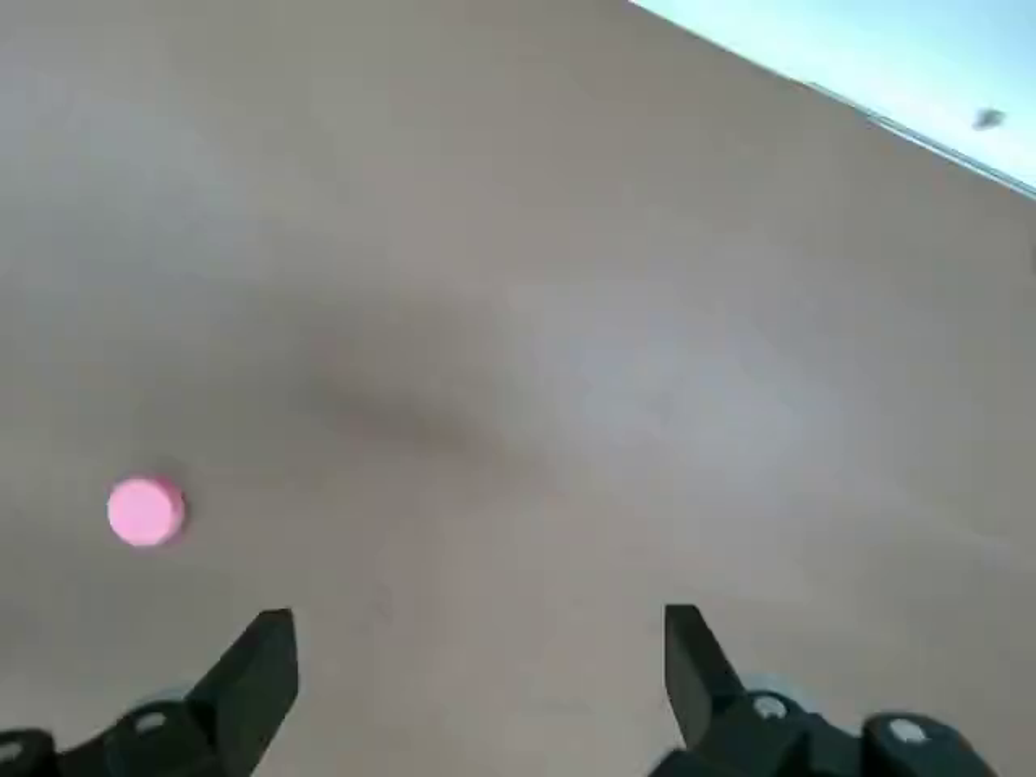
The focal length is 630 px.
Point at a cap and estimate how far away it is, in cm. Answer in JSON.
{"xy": [146, 510], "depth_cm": 37.3}
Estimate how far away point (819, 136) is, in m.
0.380
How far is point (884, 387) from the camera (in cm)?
39.2
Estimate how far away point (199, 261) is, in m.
0.375
